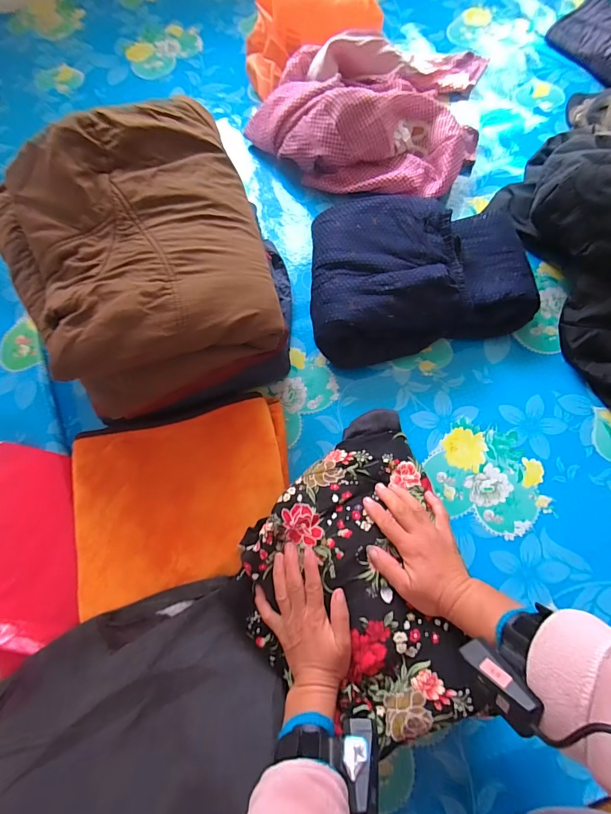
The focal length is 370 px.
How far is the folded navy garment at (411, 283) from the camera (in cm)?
64.2
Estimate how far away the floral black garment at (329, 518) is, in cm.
47.4
